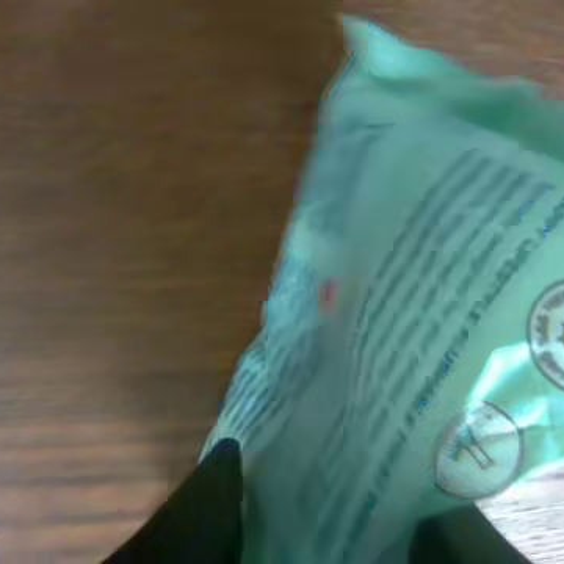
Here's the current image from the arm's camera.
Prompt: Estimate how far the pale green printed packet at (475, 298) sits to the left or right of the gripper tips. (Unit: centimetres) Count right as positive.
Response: 2.3

